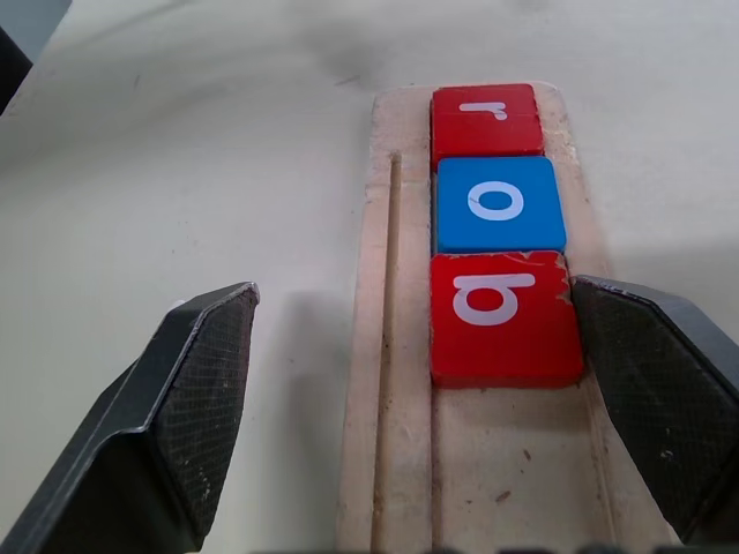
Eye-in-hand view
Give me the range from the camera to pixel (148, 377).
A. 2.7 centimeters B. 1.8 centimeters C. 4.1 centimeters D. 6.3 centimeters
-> D. 6.3 centimeters
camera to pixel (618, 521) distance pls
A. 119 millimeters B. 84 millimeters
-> B. 84 millimeters
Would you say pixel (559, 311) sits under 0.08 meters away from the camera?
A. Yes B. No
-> B. No
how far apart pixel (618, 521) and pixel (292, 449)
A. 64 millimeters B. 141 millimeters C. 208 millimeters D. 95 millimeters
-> A. 64 millimeters
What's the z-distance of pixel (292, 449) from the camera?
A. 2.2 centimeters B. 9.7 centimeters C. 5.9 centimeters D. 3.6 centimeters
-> B. 9.7 centimeters
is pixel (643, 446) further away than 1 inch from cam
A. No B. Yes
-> B. Yes
